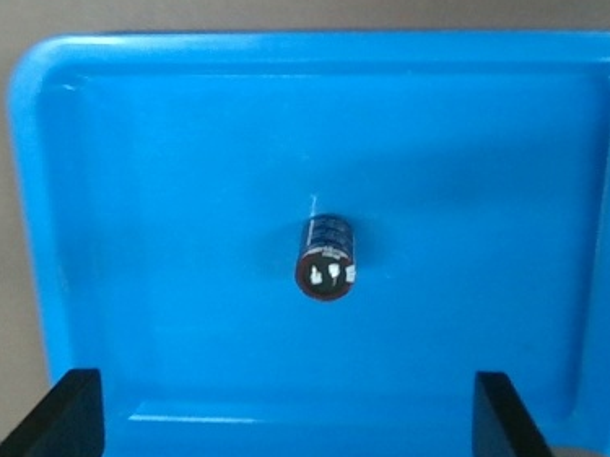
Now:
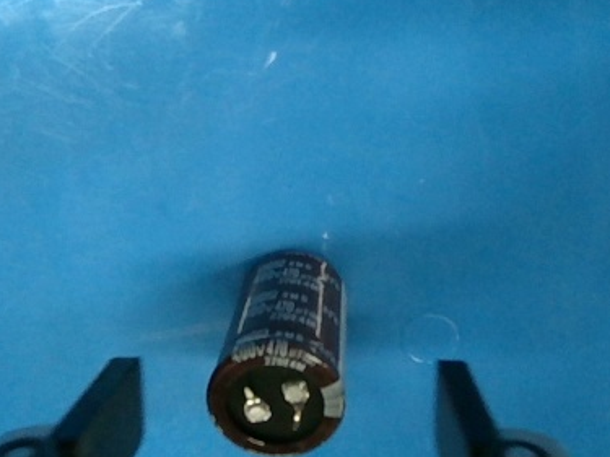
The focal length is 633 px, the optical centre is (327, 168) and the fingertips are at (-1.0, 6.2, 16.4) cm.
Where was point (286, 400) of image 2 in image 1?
[329, 273]
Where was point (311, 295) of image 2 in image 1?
[340, 232]
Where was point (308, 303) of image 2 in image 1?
[339, 234]
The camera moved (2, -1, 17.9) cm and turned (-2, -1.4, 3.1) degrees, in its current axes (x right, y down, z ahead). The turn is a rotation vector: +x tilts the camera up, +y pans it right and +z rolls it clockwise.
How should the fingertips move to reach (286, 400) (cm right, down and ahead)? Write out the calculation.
In image 1: (329, 273)
Lens distortion: small
With the camera's turn undone = (329, 273) rotated by (2, 1.4, -3.1) degrees = (349, 250)
Shift in y = 250 − 400 = -150 px
Pixels from centre = 250 − 168 = 82 px
Depth = (focal length × move down − pixels from centre × move ahead) / shift = (633 × (-1) − 82 × 17.9) / (-150) = (-633 − 1467.8) / (-150) = -2100.8 / (-150) = 14.0 cm
Right of the camera = (x − centre x) × depth / focal length = (286 − 327) × 14.0 / 633 = -0.9 cm
Down from the camera = (y − centre y) × depth / focal length = (400 − 168) × 14.0 / 633 = 5.1 cm
From the fingertips = (right, down, depth) − fingertips = (-0.9, 5.1, 14.0) − (-1.0, 6.2, 16.4) = (0.1, -1.1, -2.4) cm
Between the fingers? maybe
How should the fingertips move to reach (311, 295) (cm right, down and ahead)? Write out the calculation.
In image 1: (340, 232)
Lens distortion: small
With the camera's turn undone = (340, 232) rotated by (2, 1.4, -3.1) degrees = (358, 209)
Shift in y = 209 − 295 = -86 px
Pixels from centre = 209 − 168 = 41 px
Depth = (focal length × move down − pixels from centre × move ahead) / shift = (633 × (-1) − 41 × 17.9) / (-86) = (-633 − 733.9) / (-86) = -1366.9 / (-86) = 15.9 cm
Right of the camera = (x − centre x) × depth / focal length = (311 − 327) × 15.9 / 633 = -0.4 cm
Down from the camera = (y − centre y) × depth / focal length = (295 − 168) × 15.9 / 633 = 3.2 cm
From the fingertips = (right, down, depth) − fingertips = (-0.4, 3.2, 15.9) − (-1.0, 6.2, 16.4) = (0.6, -3.0, -0.5) cm
Between the fingers? no
